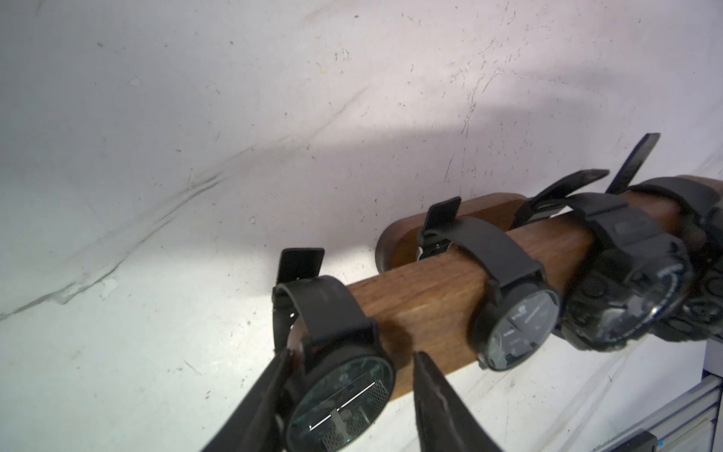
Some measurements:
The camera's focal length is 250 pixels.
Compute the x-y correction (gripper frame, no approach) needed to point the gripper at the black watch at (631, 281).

Right 121 mm / up 17 mm

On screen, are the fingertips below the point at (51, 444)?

No

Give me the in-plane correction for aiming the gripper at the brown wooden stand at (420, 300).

Right 23 mm / up 25 mm

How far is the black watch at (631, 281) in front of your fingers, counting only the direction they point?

26 mm

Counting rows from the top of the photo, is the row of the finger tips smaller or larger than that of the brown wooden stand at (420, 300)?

Larger

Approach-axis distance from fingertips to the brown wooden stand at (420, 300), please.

6 mm

